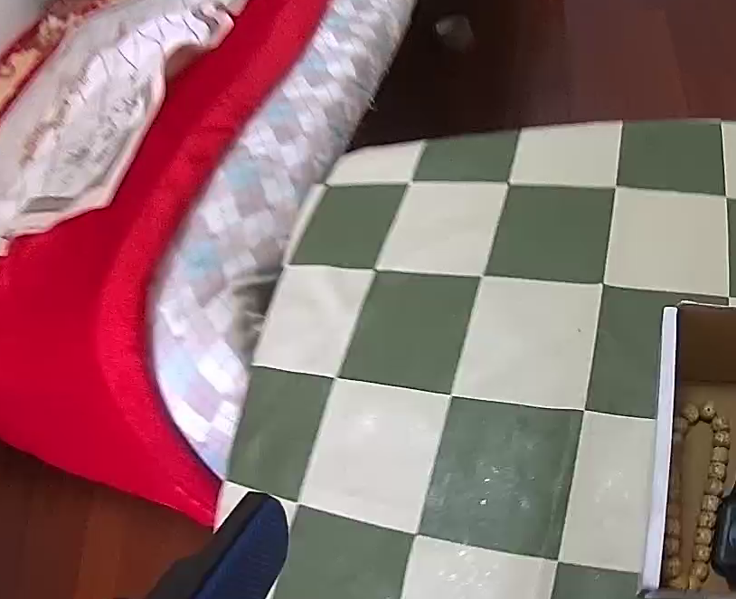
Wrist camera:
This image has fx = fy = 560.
Q1. I want to know how far the surface at (157, 442) is from the surface at (55, 534). Use centimetres. Leave out the unit.
A1. 81

Q2. Please identify which of the surface at (719, 204) and the surface at (173, 163) is nearest the camera.
A2. surface at (719, 204)

Q3. Pick the farther one: the surface at (674, 195) or the surface at (584, 98).
A3. surface at (584, 98)

